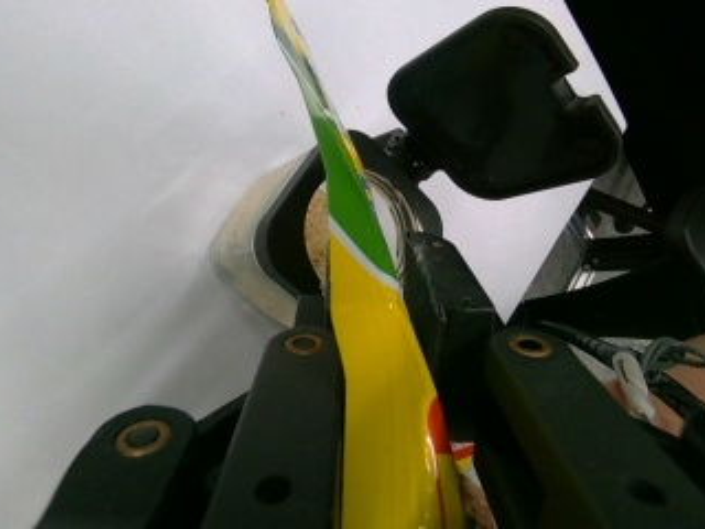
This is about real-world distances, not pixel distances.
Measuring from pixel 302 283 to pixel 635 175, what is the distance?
1434 millimetres

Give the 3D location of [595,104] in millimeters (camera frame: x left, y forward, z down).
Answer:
(-78, 156, -51)

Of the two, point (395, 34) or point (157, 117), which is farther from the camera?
point (395, 34)

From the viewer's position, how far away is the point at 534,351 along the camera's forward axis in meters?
0.075

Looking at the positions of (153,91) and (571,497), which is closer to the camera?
(571,497)

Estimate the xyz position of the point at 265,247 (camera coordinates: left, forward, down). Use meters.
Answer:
(0.033, 0.181, -0.006)

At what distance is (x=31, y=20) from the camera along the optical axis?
0.685 ft

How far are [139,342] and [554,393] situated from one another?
0.689 ft

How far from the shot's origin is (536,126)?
0.566 ft

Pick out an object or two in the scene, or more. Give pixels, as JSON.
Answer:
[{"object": "clear jar", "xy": [252, 254]}]

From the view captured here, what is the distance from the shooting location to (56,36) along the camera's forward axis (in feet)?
0.701

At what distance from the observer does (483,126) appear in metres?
0.184

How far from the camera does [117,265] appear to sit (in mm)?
224

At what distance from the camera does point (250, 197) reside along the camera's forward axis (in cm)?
25.9

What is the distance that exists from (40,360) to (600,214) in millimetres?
1537

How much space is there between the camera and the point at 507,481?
69 mm

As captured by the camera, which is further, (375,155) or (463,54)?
(375,155)

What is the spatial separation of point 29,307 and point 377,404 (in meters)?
0.198
